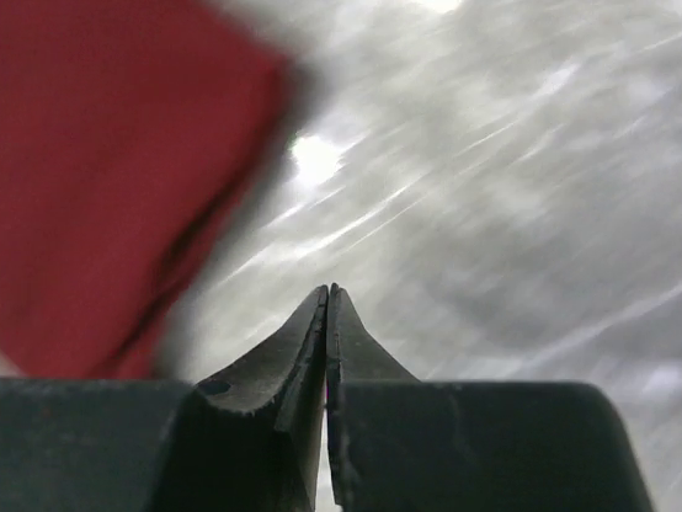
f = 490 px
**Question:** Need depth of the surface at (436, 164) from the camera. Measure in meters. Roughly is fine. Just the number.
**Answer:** 0.16

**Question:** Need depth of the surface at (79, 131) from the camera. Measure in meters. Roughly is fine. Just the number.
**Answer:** 0.20

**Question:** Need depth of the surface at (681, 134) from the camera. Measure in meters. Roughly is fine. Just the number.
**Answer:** 0.14

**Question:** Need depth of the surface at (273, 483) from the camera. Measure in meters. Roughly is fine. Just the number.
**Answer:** 0.06

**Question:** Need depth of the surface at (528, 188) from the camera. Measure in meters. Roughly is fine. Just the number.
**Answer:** 0.16

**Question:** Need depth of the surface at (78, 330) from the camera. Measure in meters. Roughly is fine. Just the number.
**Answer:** 0.25

